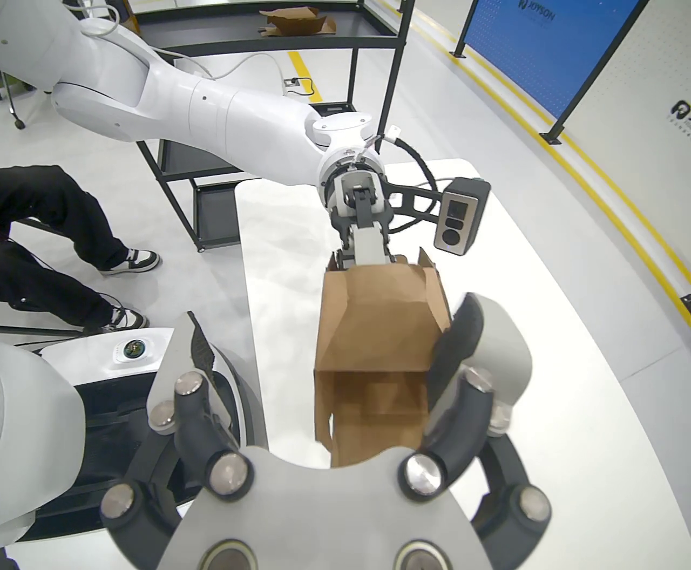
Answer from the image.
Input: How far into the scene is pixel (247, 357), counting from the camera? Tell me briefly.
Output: 33.4 inches or so.
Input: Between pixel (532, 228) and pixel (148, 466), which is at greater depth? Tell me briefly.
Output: Pixel (532, 228) is further.
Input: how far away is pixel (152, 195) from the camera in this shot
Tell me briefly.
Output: The camera is 45.4 inches from pixel (152, 195).
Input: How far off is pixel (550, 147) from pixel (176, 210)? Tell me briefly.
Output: They're about 77.4 inches apart.
